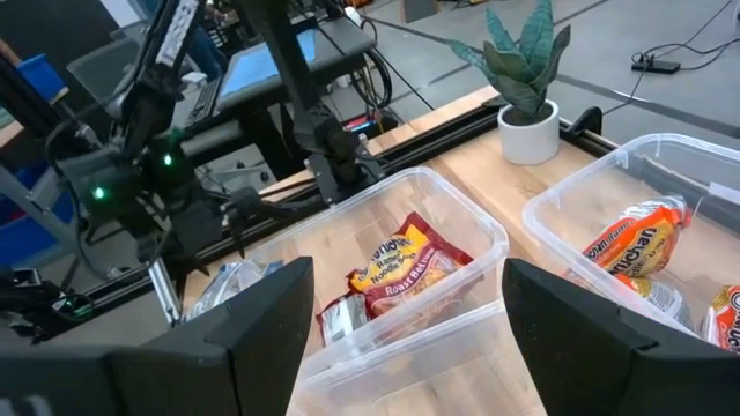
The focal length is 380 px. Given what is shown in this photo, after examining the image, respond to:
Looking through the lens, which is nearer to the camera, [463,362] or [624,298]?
[624,298]

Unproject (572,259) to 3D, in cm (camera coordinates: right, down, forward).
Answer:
(16.4, 4.1, 31.1)

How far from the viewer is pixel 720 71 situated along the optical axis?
2.123m

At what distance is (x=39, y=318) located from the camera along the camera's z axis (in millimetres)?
708

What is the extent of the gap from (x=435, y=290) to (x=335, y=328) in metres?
0.182

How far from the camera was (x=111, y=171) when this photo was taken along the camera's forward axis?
1.444ft

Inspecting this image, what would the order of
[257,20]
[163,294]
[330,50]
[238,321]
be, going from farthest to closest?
[330,50], [163,294], [257,20], [238,321]

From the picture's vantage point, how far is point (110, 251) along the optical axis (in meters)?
2.640

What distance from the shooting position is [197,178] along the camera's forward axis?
501mm

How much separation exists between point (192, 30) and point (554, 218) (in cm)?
46.6

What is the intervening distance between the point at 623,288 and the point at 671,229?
11.8cm

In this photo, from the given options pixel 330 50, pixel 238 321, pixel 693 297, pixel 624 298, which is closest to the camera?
pixel 238 321

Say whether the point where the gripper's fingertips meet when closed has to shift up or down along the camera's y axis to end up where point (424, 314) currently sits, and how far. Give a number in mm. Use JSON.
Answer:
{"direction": "down", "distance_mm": 75}

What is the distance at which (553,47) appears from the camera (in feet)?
1.690

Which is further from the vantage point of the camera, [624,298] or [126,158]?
[126,158]

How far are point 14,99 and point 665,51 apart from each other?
325.6 centimetres

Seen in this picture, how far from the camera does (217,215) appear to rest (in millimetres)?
503

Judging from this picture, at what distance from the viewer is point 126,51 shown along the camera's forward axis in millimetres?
3019

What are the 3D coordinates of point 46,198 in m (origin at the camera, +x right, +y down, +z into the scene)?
(-2.049, -0.077, 2.301)

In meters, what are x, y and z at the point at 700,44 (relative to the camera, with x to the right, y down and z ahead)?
(2.092, -1.075, 2.401)

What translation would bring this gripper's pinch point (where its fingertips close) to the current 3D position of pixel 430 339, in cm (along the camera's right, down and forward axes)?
(3.4, 8.7, 19.8)

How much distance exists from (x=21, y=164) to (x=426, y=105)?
281.2 centimetres

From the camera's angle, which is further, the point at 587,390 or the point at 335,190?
the point at 335,190

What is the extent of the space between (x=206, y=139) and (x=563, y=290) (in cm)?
123.5

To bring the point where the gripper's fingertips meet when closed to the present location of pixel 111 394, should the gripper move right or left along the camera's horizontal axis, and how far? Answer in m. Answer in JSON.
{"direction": "left", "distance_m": 0.035}

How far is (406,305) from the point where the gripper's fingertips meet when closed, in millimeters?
228

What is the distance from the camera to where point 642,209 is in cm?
34.7
